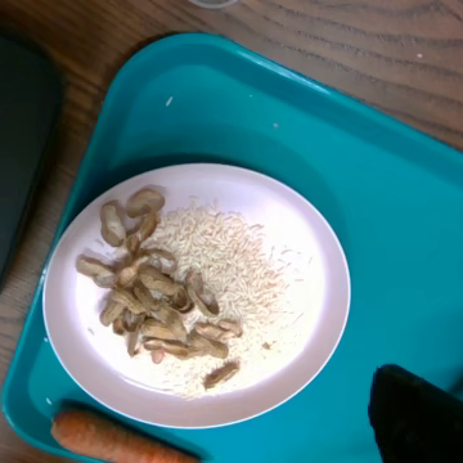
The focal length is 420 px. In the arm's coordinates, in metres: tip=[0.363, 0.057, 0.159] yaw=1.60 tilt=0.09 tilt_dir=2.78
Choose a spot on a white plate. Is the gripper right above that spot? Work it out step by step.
White plate: pixel (247, 193)
Spot straight below the gripper: (170, 192)
Gap right in the image ~ 0.044 m
Gap up in the image ~ 0.000 m
Image right, in the arm's axes = (cos(yaw), sin(yaw)) = (cos(1.60), sin(1.60)) = (-0.029, 1.000)
Image up, in the arm's axes = (-sin(yaw), cos(yaw)) = (-1.000, -0.029)
Move = gap right * image right + gap up * image up = 0.044 * (-0.029, 1.000) + 0.000 * (-1.000, -0.029) = (-0.001, 0.044) m
Target = tip + move = (0.363, 0.057) + (-0.001, 0.044) = (0.362, 0.101) m
Length of the move = sqrt((-0.001)**2 + 0.044**2) = 0.044 m
Lined up (within 0.02 m)? 0.044 >= 0.02, so no
